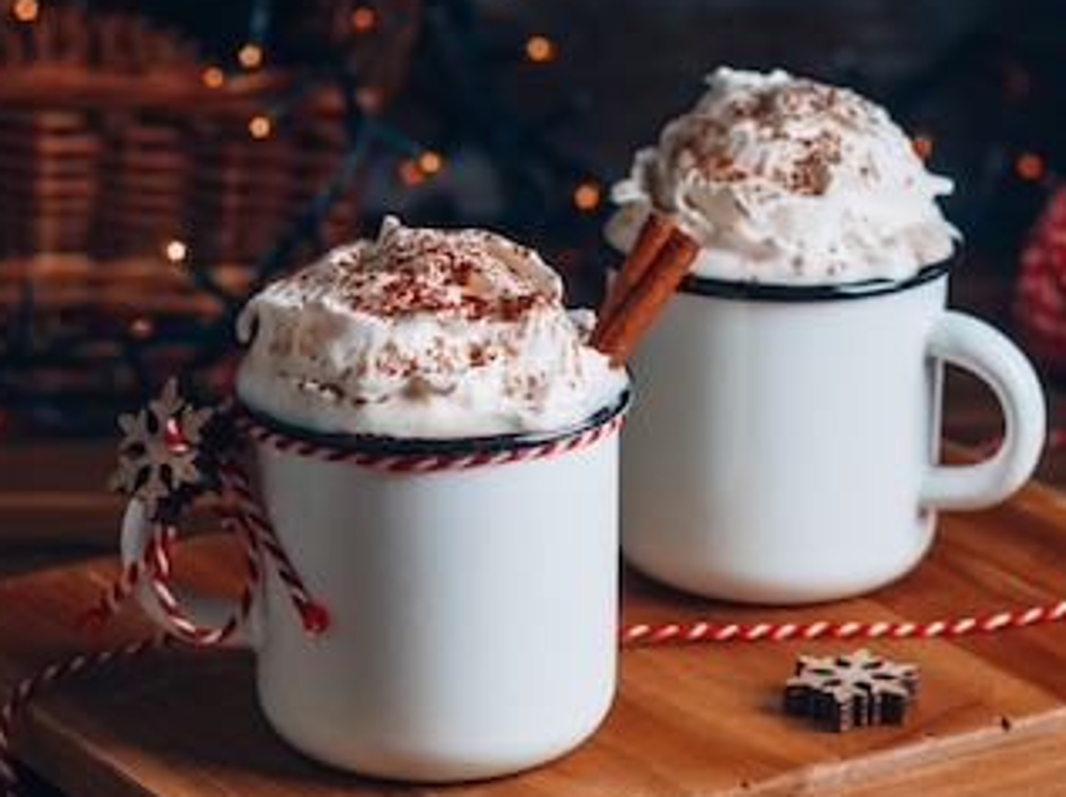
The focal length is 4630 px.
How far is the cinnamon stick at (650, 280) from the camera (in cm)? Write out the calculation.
Edge pixels: (681, 225), (599, 353)
Real span: about 3.4 cm
Span in pixels = sqrt((681 - 599)^2 + (353 - 225)^2) = 152 px
Distance = focal length * real span / span in pixels = 4630 * 3.4 / 152 = 103.6 cm
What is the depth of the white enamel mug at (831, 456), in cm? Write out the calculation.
Edge pixels: (621, 435), (1045, 435)
Real span: about 10.2 cm
Span in pixels = 1045 - 621 = 424 px
Distance = focal length * real span / span in pixels = 4630 * 10.2 / 424 = 111.4 cm
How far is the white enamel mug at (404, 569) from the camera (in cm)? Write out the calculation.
Edge pixels: (120, 566), (618, 566)
Real span: about 10.9 cm
Span in pixels = 618 - 120 = 498 px
Distance = focal length * real span / span in pixels = 4630 * 10.9 / 498 = 101.3 cm
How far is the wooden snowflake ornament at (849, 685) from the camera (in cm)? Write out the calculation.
Edge pixels: (781, 697), (917, 683)
Real span: about 3.1 cm
Span in pixels = sqrt((917 - 781)^2 + (697 - 683)^2) = 137 px
Distance = focal length * real span / span in pixels = 4630 * 3.1 / 137 = 104.8 cm
